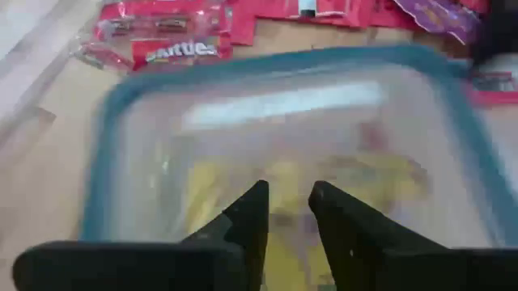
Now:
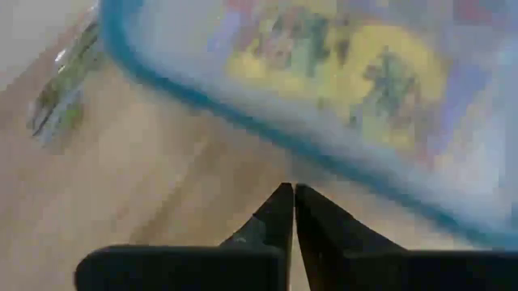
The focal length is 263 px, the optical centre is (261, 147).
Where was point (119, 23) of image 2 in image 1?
[109, 181]
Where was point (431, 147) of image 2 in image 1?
hidden
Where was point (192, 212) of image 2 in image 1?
out of view
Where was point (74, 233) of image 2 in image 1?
out of view
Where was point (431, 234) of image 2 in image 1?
out of view
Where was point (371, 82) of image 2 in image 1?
hidden
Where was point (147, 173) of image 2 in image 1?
out of view
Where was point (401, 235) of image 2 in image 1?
out of view
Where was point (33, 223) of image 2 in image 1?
out of view
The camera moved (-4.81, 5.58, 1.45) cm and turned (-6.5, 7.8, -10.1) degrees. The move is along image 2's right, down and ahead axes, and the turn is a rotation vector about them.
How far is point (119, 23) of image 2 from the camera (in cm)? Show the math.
Match in image 1: (109, 181)
Lens distortion: small
Without the rotation = (109, 181) rotated by (6.5, -7.8, 10.1) degrees = (56, 120)
Disparity in y = 120 - 23 = 97 px
Pixels from centre = 120 - 147 = -27 px
Depth = (focal length * move down - pixels from centre * move ahead) / disparity = (263 * 5.58 - (-27) * 1.45) / 97 = (1467.54 - (-39.15)) / 97 = 1506.69 / 97 = 15.5 cm
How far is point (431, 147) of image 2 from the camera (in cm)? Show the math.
Match in image 1: hidden, so can't triangulate
Estimated depth ~ 16.2 cm
